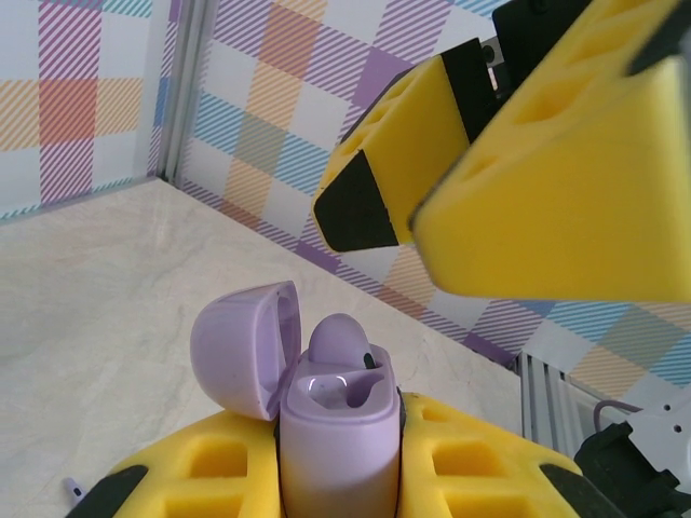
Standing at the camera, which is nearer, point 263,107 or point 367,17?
point 367,17

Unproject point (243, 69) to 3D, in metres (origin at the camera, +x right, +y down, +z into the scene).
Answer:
(-0.163, -0.325, 0.717)

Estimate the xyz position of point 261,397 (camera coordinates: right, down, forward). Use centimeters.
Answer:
(-1.2, 2.2, 6.7)

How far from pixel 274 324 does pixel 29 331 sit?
1.502 feet

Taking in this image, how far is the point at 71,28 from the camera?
531 mm

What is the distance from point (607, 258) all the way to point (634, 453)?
420 millimetres

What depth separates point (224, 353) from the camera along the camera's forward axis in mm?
67

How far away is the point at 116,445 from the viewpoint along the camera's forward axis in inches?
14.23

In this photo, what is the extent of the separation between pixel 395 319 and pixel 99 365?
0.415 metres

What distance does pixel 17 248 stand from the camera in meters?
0.507

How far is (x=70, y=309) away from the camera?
1.517 ft

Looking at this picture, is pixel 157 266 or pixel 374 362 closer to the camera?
pixel 374 362

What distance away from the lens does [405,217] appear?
12.4cm

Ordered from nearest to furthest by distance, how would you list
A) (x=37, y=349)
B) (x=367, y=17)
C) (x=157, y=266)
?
(x=37, y=349)
(x=157, y=266)
(x=367, y=17)

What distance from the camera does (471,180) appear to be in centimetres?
6.4

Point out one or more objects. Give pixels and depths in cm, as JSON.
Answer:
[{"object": "purple case", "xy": [337, 433], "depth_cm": 6.1}]

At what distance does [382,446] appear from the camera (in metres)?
0.063

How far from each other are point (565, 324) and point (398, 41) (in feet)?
1.691
